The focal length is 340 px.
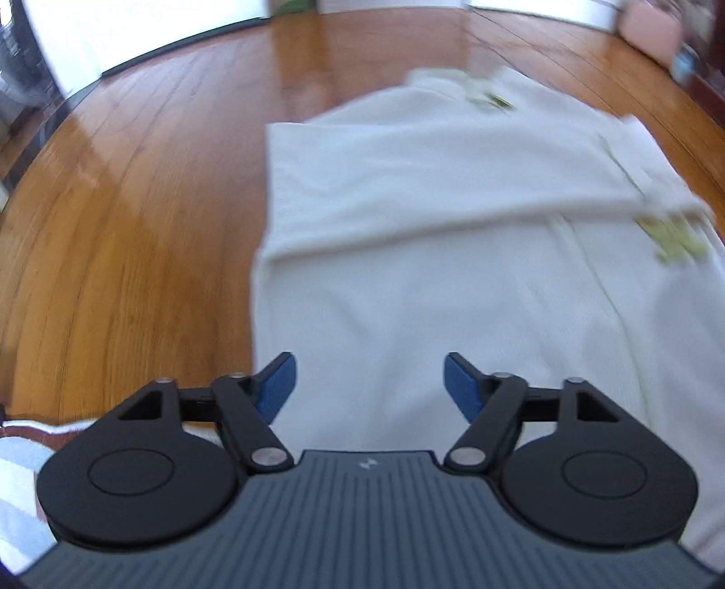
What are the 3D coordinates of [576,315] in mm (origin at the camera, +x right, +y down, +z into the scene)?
(150, 15, 210)

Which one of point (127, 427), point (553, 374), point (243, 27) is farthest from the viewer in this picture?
point (243, 27)

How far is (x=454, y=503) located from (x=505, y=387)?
5.4cm

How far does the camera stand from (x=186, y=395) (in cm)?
8.9

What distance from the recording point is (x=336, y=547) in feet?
0.133

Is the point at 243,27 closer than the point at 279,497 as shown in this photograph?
No

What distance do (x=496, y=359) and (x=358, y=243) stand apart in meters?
0.132

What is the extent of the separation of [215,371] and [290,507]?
216 mm

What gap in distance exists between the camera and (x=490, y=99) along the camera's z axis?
1.168 feet

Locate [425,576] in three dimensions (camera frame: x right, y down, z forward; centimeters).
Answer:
(0.8, 4.0, 3.5)

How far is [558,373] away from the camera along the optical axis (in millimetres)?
194

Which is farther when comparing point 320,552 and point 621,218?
point 621,218

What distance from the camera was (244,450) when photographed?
64 mm

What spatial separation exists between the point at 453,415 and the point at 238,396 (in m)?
0.140

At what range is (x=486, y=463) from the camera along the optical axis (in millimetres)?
60

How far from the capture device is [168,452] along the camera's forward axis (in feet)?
0.188

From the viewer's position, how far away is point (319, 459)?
0.062m
